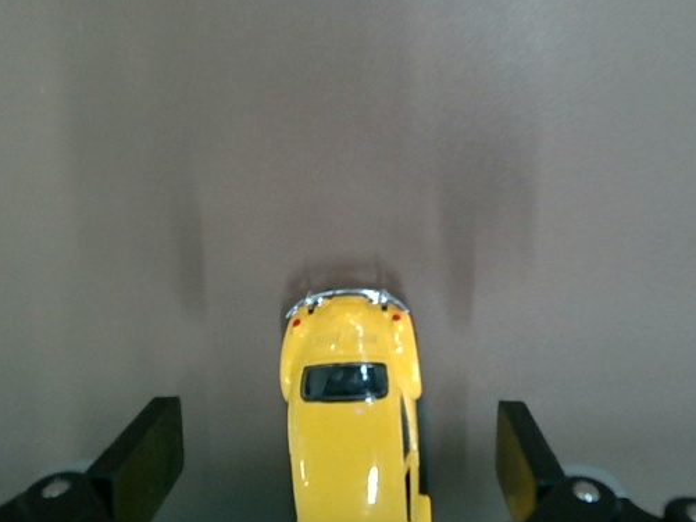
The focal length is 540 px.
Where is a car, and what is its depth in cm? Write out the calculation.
Location: (350, 360)
Opposite edges: (287, 425), (419, 415)
Size in pixels = sqrt((419 - 287)^2 + (425 - 415)^2) = 132 px
Physical size ≈ 4.0 cm
Depth = focal length * physical size / size in pixels = 540 * 4.0 / 132 = 16.4 cm
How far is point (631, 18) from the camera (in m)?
0.171
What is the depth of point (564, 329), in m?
0.185
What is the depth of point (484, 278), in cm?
18.4
